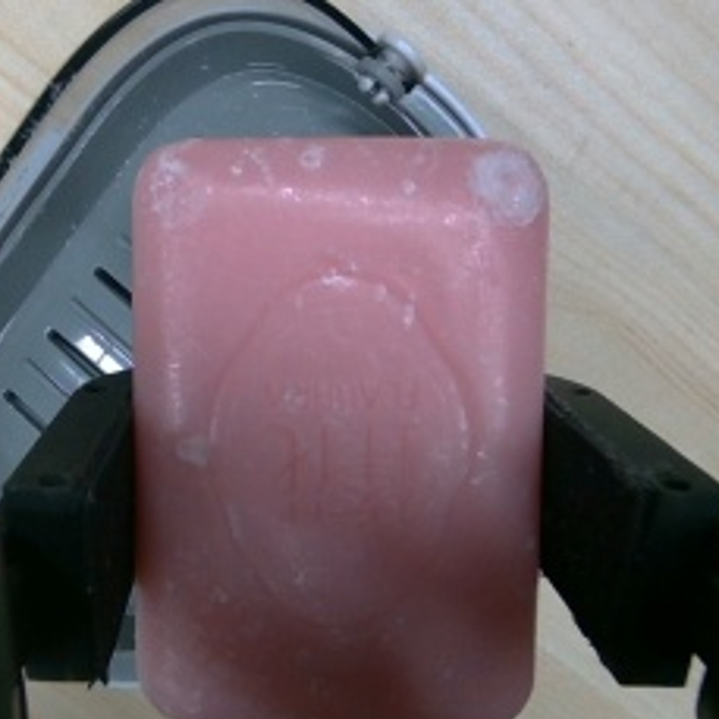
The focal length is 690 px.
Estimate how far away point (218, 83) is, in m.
0.139
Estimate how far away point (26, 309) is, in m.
0.142
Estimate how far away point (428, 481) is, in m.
0.081
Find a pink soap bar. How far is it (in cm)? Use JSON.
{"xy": [340, 255], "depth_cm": 7.9}
